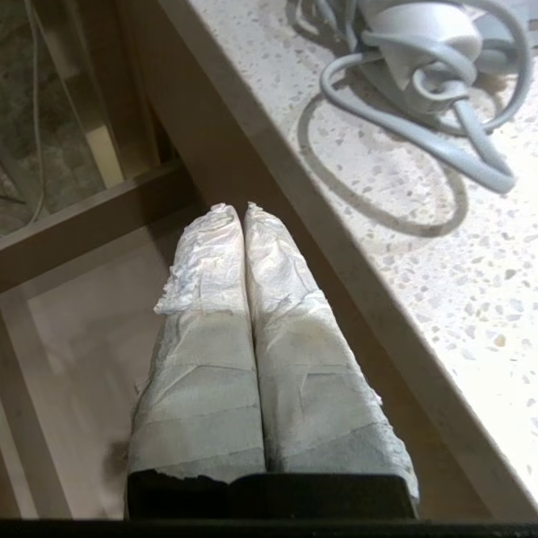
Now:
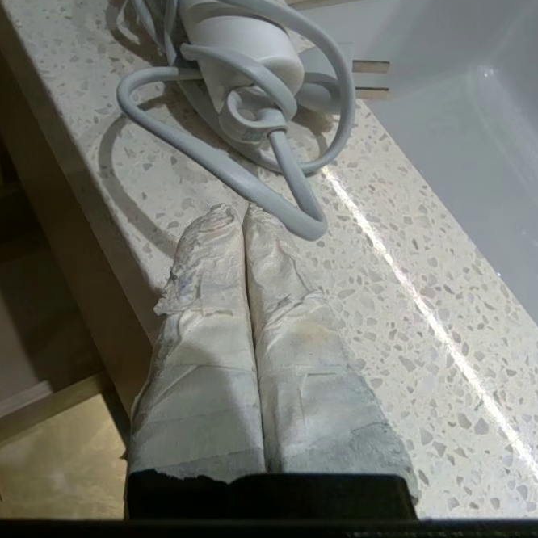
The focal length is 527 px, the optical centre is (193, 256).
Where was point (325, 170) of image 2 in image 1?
[504, 128]
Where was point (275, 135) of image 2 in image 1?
[458, 103]
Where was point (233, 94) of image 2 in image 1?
[418, 73]
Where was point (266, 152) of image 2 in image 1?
[446, 117]
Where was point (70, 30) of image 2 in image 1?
[258, 31]
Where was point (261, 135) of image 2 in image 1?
[445, 105]
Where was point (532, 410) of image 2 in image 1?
out of view
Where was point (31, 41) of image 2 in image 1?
[228, 47]
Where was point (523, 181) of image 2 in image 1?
out of view
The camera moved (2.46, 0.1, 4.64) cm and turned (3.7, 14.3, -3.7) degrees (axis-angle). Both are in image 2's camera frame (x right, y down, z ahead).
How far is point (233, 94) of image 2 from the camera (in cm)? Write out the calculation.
Match in image 1: (418, 73)
Lens distortion: small
Without the rotation = (418, 73) rotated by (-3.7, -14.3, 3.7) degrees = (281, 131)
Disparity in x = 281 - 233 = 48 px
Pixels from centre = 281 - 193 = 88 px
Depth = (focal length × move right - pixels from centre × move ahead) / disparity = (527 × 2.46 - 88 × 4.64) / 48 = (1296.42 - 408.32) / 48 = 888.1 / 48 = 18.5 cm
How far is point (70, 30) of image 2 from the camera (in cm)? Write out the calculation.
Match in image 1: (258, 31)
Lens distortion: small
Without the rotation = (258, 31) rotated by (-3.7, -14.3, 3.7) degrees = (139, 71)
Disparity in x = 139 - 70 = 69 px
Pixels from centre = 139 - 193 = -54 px
Depth = (focal length × move right - pixels from centre × move ahead) / disparity = (527 × 2.46 - (-54) × 4.64) / 69 = (1296.42 - (-250.56)) / 69 = 1546.98 / 69 = 22.4 cm
